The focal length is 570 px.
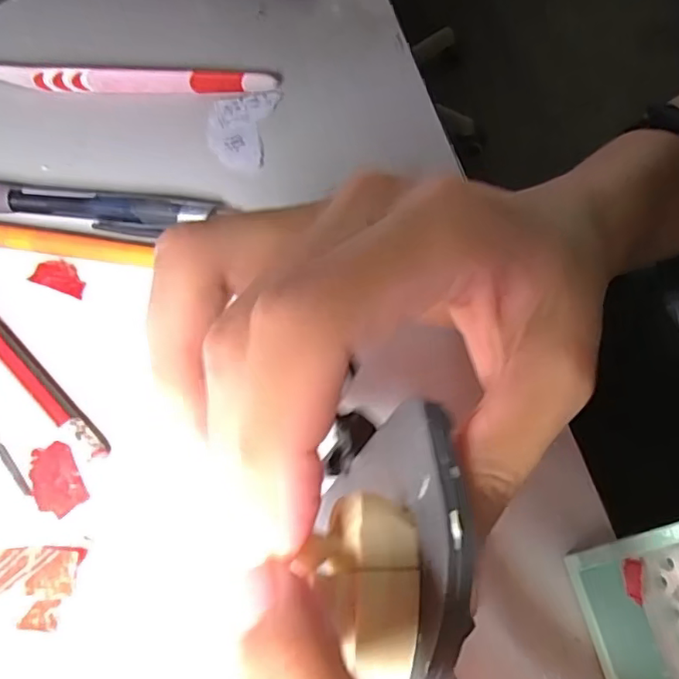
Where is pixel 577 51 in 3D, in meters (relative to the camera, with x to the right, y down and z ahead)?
(0.638, -0.770, 1.440)

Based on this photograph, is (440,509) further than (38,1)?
No

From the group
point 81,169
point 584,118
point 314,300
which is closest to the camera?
point 314,300

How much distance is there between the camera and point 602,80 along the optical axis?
1473 millimetres

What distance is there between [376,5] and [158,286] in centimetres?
23.1

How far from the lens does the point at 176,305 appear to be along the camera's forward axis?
130mm

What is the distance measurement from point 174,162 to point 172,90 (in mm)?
38

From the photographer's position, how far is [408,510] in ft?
0.414

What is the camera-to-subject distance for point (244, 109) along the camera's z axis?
10.46 inches

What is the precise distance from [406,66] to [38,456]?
0.730 feet

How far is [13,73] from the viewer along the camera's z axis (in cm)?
27.7

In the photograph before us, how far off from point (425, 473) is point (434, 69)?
1486mm

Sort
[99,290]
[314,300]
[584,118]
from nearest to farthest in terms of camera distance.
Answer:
[314,300], [99,290], [584,118]

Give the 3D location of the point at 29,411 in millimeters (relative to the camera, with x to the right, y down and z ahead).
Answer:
(-104, 24, 217)

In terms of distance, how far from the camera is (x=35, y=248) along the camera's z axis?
24.2 cm

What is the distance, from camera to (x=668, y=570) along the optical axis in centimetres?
15.8

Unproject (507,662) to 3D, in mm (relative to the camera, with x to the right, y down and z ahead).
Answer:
(51, 97, 168)

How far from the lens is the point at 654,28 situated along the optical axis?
4.783ft

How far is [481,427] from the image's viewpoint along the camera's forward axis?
13.3 cm

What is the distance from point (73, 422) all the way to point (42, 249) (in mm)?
74

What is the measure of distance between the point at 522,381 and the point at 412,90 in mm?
181

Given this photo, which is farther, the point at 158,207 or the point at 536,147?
the point at 536,147

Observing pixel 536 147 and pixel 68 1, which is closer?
pixel 68 1
